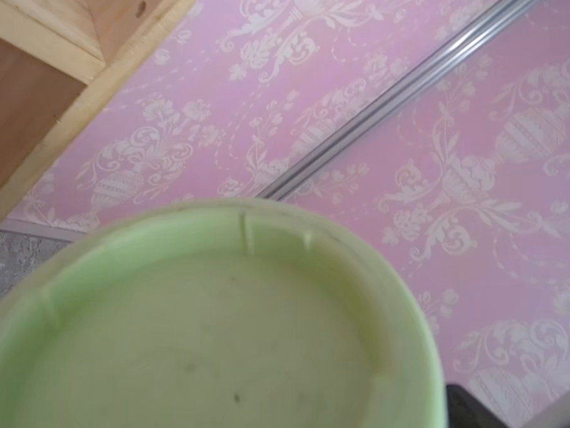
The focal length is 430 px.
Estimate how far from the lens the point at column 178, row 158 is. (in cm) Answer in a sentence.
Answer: The camera sees the point at column 178, row 158 at a depth of 71.5 centimetres.
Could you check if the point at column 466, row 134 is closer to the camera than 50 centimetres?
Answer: no
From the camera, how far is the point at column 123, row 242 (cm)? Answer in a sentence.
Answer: The range from the camera to the point at column 123, row 242 is 9.1 centimetres.
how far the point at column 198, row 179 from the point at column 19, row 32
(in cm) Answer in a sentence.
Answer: A straight line from the point at column 198, row 179 to the point at column 19, row 32 would be 64.0 centimetres long.
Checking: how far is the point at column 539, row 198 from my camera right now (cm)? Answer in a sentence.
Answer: The distance between the lens and the point at column 539, row 198 is 73.3 centimetres.
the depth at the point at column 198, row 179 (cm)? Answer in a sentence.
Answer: The depth of the point at column 198, row 179 is 79.2 centimetres.
